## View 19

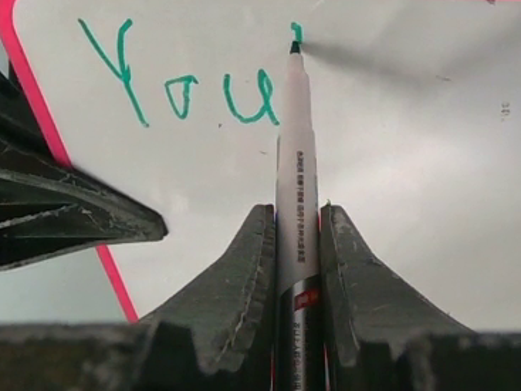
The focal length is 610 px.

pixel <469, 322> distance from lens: 26 centimeters
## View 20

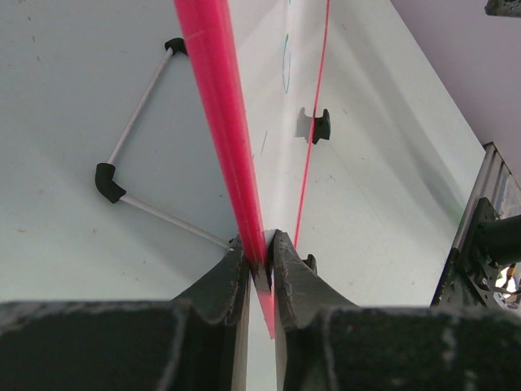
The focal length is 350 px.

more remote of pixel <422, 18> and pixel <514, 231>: pixel <422, 18>
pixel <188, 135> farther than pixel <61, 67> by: 4 centimeters
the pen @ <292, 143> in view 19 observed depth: 15 centimeters
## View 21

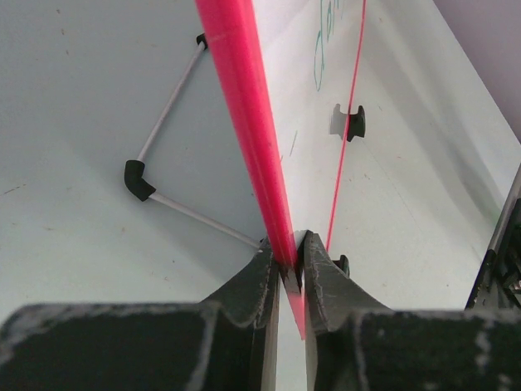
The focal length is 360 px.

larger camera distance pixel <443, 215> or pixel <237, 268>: pixel <443, 215>
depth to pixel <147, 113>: 25 centimeters
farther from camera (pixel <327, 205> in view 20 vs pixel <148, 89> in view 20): pixel <327, 205> in view 20
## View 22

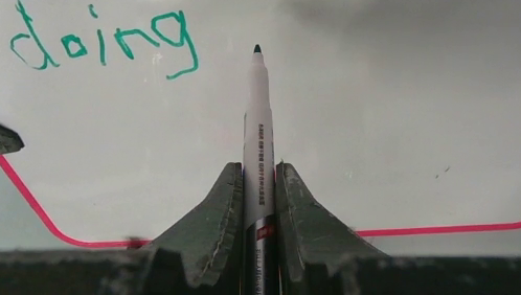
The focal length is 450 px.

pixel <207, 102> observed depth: 24 centimeters
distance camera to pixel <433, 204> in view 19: 22 centimeters
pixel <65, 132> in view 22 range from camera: 27 centimeters
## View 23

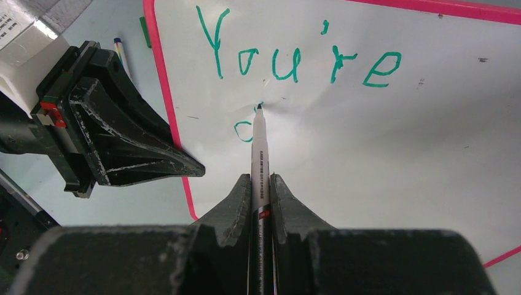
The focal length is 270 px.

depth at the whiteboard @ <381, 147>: 20 centimeters
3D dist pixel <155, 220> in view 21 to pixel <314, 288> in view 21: 16 centimeters
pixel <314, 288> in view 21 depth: 9 centimeters
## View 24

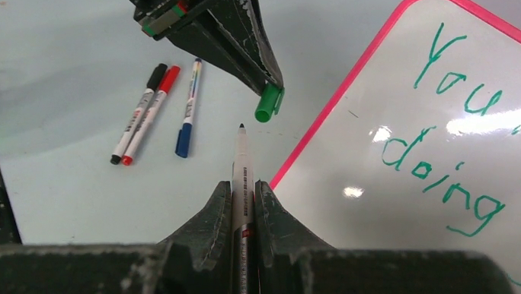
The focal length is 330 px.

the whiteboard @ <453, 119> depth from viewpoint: 23 centimeters
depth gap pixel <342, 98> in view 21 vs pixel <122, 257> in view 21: 16 centimeters
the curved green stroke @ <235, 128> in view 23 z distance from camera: 21 centimeters
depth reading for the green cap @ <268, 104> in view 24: 22 centimeters
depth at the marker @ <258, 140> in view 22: 13 centimeters
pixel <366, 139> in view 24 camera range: 25 centimeters
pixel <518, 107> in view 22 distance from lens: 23 centimeters
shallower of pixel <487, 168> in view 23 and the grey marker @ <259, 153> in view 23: the grey marker @ <259, 153> in view 23
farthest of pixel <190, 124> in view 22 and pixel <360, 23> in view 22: pixel <190, 124> in view 22
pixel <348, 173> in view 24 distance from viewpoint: 26 centimeters
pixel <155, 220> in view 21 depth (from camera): 23 centimeters
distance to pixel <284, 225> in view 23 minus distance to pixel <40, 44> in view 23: -5 centimeters
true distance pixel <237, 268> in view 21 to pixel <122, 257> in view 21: 7 centimeters
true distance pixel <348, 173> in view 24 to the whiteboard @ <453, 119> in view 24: 8 centimeters
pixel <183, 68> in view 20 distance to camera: 29 centimeters
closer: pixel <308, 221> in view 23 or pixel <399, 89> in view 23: pixel <308, 221> in view 23
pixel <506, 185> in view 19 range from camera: 20 centimeters
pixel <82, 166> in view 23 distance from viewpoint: 20 centimeters
